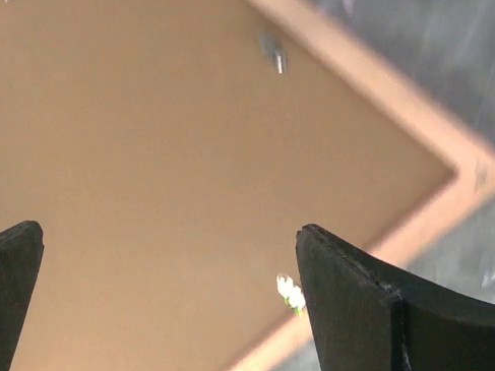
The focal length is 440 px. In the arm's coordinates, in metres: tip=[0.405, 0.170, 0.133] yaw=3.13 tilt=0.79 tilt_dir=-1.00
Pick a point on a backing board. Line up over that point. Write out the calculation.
Backing board: at (116, 124)
Where the gripper would land: (283, 163)
Gap right in the picture ≈ -0.117 m
Gap up in the picture ≈ 0.017 m
Picture right, in the arm's axes = (cos(yaw), sin(yaw)) = (cos(3.13), sin(3.13)) = (-1.000, 0.012)
Picture up, in the arm's axes = (-sin(yaw), cos(yaw)) = (-0.012, -1.000)
Move = gap right · picture right + gap up · picture up = -0.117 · (-1.000, 0.012) + 0.017 · (-0.012, -1.000) = (0.117, -0.018) m
New position = tip + move = (0.405, 0.170) + (0.117, -0.018) = (0.522, 0.152) m
Distance to move = √(0.117² + (-0.018)²) = 0.118 m
Lined up before moving (within 0.02 m)? 0.118 ≥ 0.02, so no
